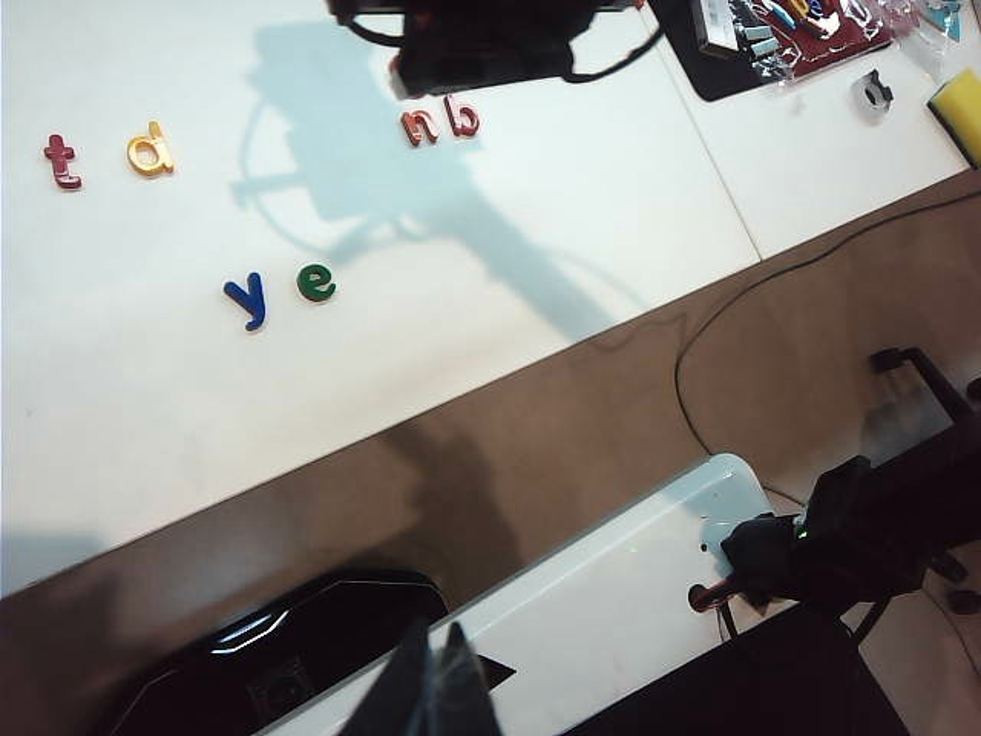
> Which way, right or left in the camera's view, would the red letter @ (59,154) move if kicked on the side turned away from the blue letter @ (250,299)? Return JSON.
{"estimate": "right"}
> Does moving the blue letter @ (250,299) a short way to the right in the image take it farther from the red letter @ (59,154)? Return JSON.
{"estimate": "yes"}
> If you crop this photo from the top edge downward, is the red letter @ (59,154) the last of the two to be cut away, compared with the blue letter @ (250,299)? Return JSON.
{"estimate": "no"}
